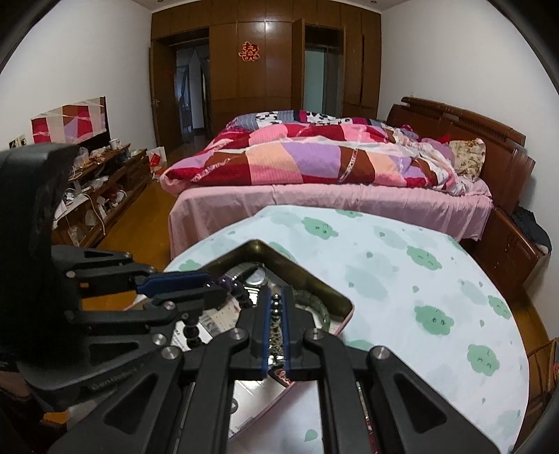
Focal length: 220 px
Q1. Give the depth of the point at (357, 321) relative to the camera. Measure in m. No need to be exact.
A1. Approximately 0.23 m

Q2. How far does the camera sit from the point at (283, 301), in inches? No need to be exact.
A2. Approximately 4 in

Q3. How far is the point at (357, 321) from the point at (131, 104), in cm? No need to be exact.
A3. Approximately 311 cm

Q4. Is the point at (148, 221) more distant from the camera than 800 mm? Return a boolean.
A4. True

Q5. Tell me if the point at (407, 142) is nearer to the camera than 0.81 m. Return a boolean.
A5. False

